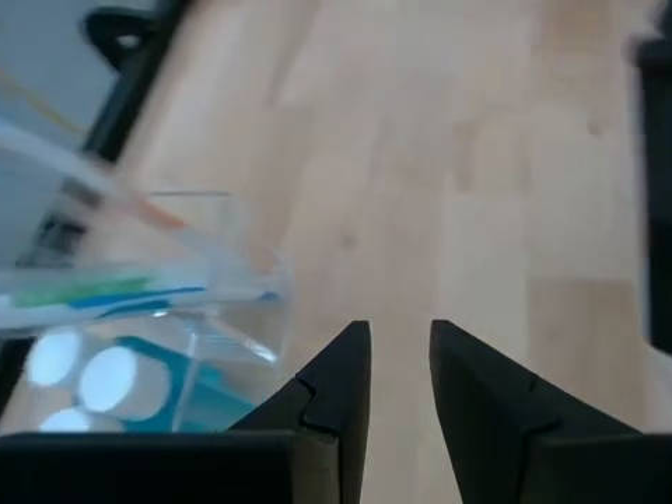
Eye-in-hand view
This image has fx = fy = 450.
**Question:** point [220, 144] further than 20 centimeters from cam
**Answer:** Yes

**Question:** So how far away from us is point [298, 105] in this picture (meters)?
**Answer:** ~0.325 meters

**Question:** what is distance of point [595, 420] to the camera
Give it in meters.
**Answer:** ~0.059 meters

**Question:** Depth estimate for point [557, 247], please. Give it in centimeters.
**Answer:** ~22.4 centimeters

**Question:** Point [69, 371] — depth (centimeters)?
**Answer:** ~16.0 centimeters

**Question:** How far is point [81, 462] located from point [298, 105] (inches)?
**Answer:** ~12.3 inches

